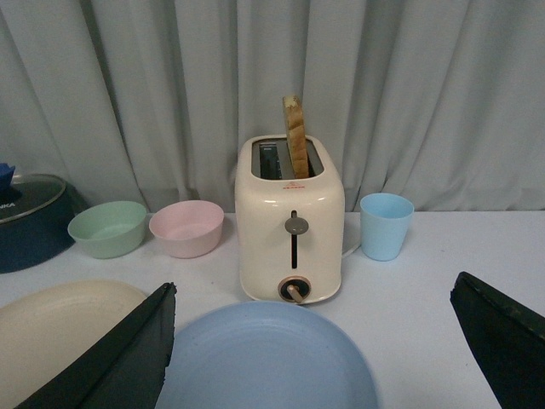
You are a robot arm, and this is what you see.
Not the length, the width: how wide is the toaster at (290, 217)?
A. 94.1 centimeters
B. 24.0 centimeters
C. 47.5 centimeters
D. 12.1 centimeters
D.
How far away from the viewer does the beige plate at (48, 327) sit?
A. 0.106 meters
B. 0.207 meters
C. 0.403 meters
C.
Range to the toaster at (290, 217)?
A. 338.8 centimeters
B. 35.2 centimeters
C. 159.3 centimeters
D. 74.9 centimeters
B.
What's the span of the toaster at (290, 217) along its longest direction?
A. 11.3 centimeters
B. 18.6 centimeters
B.
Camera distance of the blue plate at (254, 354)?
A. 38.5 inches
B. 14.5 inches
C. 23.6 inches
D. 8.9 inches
B.
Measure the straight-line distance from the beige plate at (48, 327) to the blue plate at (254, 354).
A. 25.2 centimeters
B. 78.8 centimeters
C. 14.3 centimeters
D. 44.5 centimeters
A.
